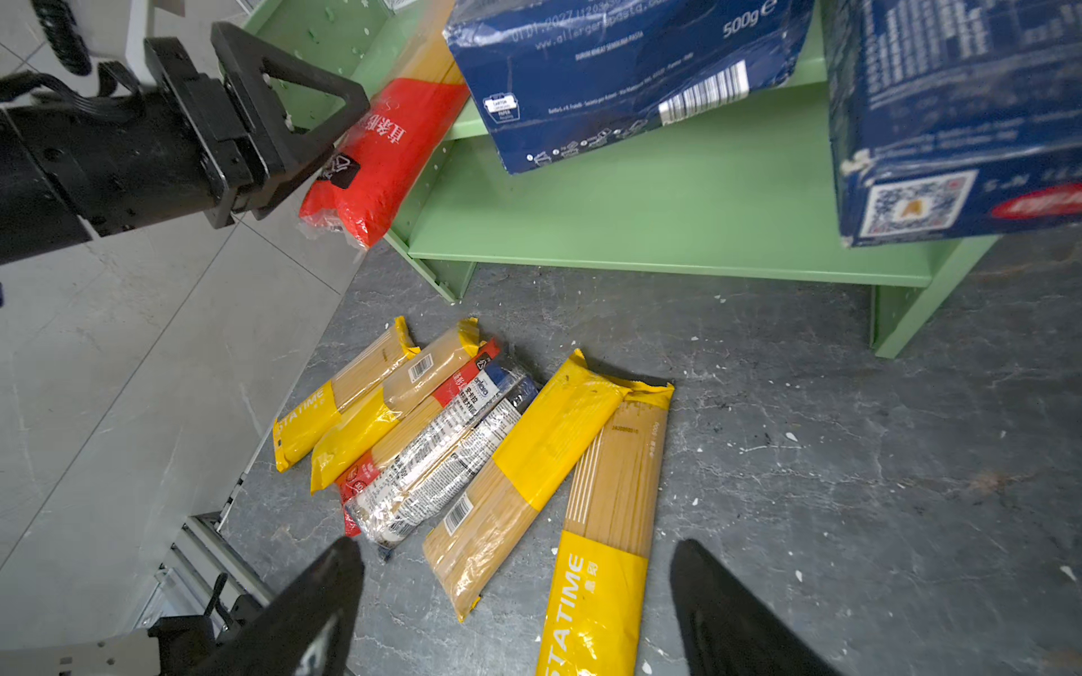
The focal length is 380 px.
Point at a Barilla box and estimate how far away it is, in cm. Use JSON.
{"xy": [580, 74], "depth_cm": 15.6}
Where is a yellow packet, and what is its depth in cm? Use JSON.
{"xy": [302, 426], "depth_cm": 57.7}
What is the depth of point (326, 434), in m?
0.540
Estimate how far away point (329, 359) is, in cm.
66.4
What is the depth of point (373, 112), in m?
0.252
